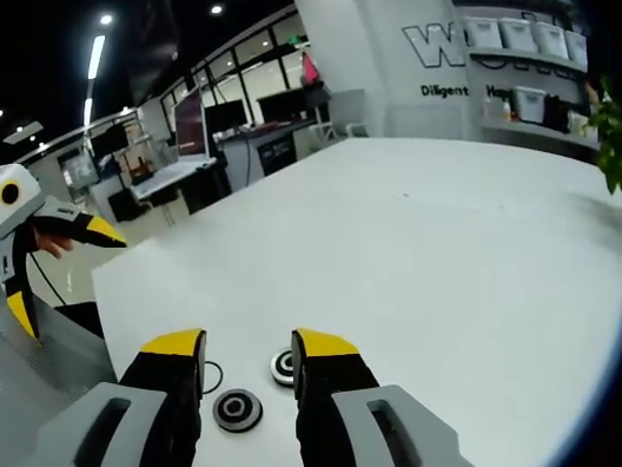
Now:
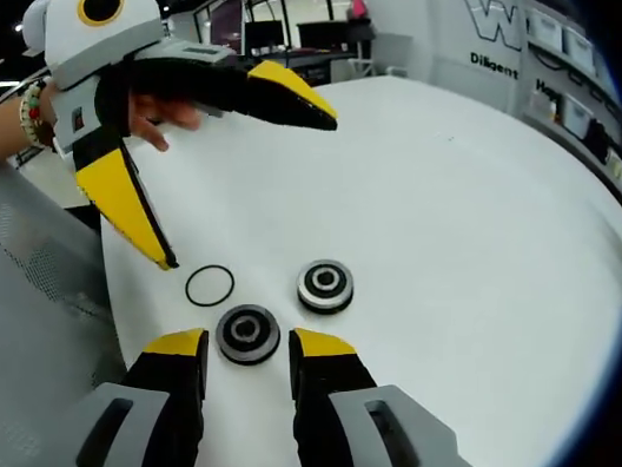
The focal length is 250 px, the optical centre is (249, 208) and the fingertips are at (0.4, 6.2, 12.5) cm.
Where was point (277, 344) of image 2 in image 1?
[261, 414]
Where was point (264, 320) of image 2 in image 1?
[247, 399]
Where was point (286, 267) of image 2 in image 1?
[263, 353]
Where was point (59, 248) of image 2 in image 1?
[63, 349]
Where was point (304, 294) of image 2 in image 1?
[277, 376]
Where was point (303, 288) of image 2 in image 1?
[275, 372]
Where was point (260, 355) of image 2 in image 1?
[247, 424]
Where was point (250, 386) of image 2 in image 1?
[243, 447]
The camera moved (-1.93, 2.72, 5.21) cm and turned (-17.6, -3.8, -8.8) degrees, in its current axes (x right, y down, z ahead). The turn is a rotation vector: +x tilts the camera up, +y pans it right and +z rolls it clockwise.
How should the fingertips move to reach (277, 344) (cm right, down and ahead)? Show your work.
Match in image 1: (261, 414)
Lens distortion: too large to triangulate
Estimated depth ≈ 14.7 cm
Right of the camera ≈ 1.9 cm
Down from the camera ≈ 9.0 cm
Offset = (right, down, depth) - fingertips = (1.9, 9.0, 14.7) - (0.4, 6.2, 12.5) = (1.5, 2.8, 2.2) cm
Between the fingers? no
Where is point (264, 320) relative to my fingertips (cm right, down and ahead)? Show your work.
Match in image 1: (247, 399)
Lens distortion: too large to triangulate
Estimated depth ≈ 15.1 cm
Right of the camera ≈ 1.0 cm
Down from the camera ≈ 7.3 cm
Offset = (right, down, depth) - fingertips = (1.0, 7.3, 15.1) - (0.4, 6.2, 12.5) = (0.6, 1.1, 2.6) cm
Between the fingers? no
